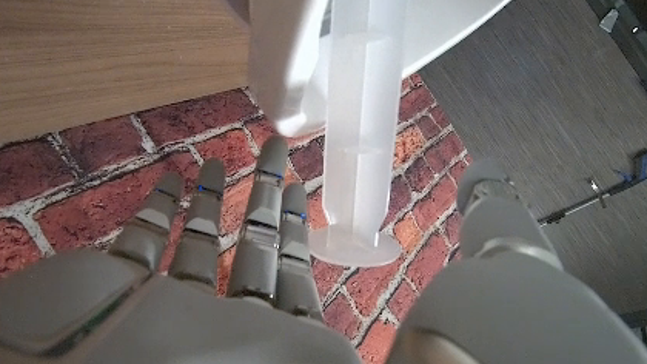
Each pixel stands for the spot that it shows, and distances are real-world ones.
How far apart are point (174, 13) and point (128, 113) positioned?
0.468ft

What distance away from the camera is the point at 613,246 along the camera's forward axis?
1.717 meters

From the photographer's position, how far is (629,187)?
5.392ft

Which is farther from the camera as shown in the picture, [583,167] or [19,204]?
[583,167]

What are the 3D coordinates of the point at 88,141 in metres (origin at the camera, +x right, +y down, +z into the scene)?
(-0.272, -0.042, 0.385)

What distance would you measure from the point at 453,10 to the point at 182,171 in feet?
1.116

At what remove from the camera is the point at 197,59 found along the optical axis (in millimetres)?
431

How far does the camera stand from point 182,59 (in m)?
0.410

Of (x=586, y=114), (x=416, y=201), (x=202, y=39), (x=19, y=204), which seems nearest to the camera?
(x=19, y=204)

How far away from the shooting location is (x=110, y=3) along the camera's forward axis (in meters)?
0.290

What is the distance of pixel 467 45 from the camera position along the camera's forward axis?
177.0 cm

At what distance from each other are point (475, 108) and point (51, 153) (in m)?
1.838

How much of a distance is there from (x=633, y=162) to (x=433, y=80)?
93.5 centimetres

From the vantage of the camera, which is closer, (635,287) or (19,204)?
(19,204)

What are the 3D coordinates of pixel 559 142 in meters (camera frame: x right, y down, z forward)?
(1.110, -0.161, 1.716)

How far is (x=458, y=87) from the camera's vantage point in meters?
1.836

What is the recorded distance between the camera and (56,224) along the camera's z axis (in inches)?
12.95
